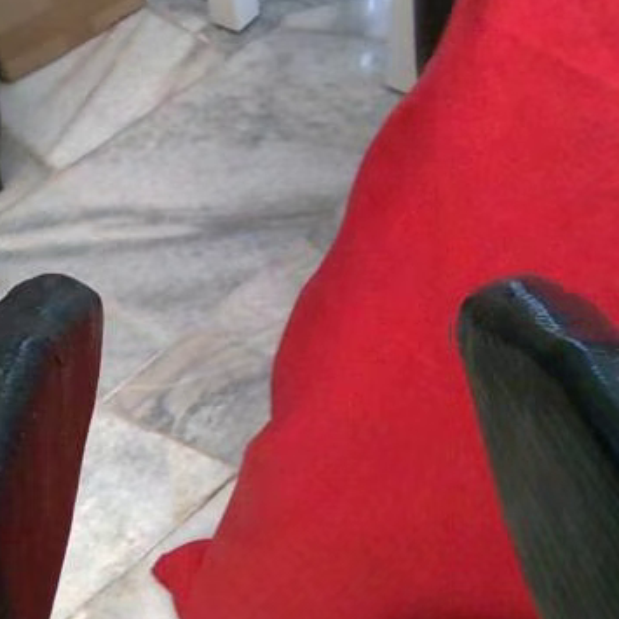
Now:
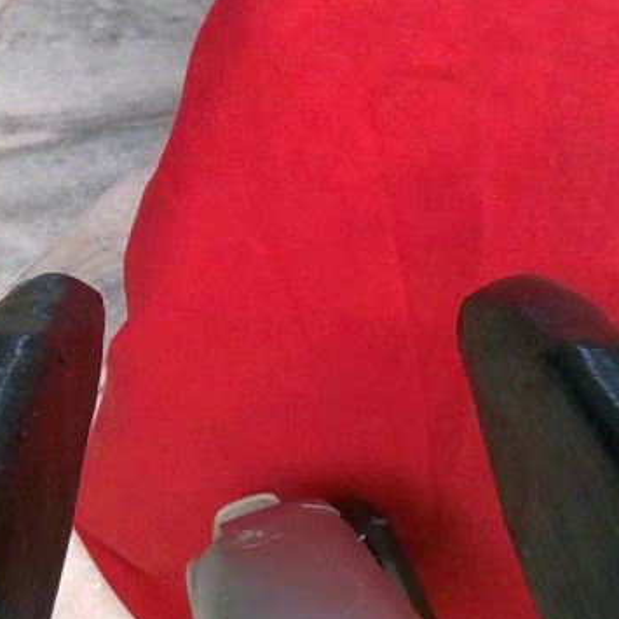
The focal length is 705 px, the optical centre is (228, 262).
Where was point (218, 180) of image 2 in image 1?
[388, 288]
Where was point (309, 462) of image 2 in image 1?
[467, 600]
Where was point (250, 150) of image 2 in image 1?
[425, 261]
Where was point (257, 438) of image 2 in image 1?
[408, 565]
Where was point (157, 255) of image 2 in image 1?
[313, 359]
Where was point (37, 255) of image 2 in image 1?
[168, 344]
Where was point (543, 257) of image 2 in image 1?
out of view
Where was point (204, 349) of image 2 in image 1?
[357, 462]
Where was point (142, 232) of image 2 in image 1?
[297, 334]
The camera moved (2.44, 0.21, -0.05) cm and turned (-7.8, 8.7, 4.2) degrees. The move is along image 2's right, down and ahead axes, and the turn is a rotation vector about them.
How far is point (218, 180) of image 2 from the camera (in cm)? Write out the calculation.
Same point in image 1: (388, 288)
Lens distortion: small
With the camera's turn undone = (388, 288) rotated by (7.8, -8.7, -4.2) degrees = (277, 184)
Parallax in x = 277 − 218 = 59 px
Pixels from centre = 277 − 228 = 49 px
Depth = (focal length × move right − pixels from centre × move ahead) ÷ parallax = (705 × 2.44 − 49 × (-0.05)) ÷ 59 = (1720.2 − (-2.45)) ÷ 59 = 1722.65 ÷ 59 = 29.2 cm
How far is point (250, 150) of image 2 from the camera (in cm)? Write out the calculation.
Same point in image 1: (425, 261)
Lens distortion: small
With the camera's turn undone = (425, 261) rotated by (7.8, -8.7, -4.2) degrees = (311, 155)
Parallax in x = 311 − 250 = 61 px
Pixels from centre = 311 − 228 = 83 px
Depth = (focal length × move right − pixels from centre × move ahead) ÷ parallax = (705 × 2.44 − 83 × (-0.05)) ÷ 61 = (1720.2 − (-4.15)) ÷ 61 = 1724.35 ÷ 61 = 28.3 cm
